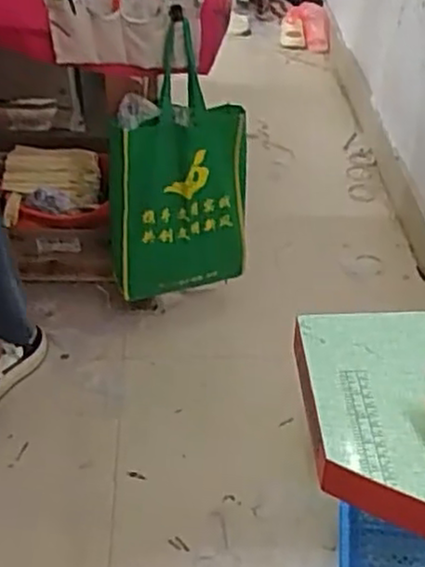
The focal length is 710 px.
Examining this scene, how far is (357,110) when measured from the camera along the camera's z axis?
8.808ft

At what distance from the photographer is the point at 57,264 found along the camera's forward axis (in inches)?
68.89

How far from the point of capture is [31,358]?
1570mm

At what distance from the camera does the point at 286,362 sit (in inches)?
63.31

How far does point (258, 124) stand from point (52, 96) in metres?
0.735

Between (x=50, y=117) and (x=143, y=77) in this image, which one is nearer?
(x=143, y=77)

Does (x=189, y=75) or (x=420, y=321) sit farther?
(x=189, y=75)

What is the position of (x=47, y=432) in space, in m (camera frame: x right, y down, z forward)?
(-0.332, 0.304, 1.460)

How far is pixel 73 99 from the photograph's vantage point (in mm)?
2319

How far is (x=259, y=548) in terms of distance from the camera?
1263 mm

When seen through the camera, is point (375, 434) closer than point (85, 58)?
Yes

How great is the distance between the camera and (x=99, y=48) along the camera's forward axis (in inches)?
53.67

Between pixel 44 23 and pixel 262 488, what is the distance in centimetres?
96.2

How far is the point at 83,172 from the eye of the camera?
1.854 m

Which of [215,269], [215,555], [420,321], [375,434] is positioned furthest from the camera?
[215,269]

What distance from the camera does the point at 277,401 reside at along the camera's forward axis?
1.537m

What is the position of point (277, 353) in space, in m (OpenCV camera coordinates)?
(0.153, 0.166, 1.656)

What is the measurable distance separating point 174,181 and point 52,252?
0.439 m

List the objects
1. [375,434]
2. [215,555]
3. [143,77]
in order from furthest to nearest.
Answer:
[143,77] → [215,555] → [375,434]

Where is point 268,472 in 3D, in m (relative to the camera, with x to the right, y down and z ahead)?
(0.111, 0.376, 1.392)

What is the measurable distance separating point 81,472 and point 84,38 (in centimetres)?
81.9

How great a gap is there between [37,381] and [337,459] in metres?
1.130

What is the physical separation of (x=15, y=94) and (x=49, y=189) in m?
0.627
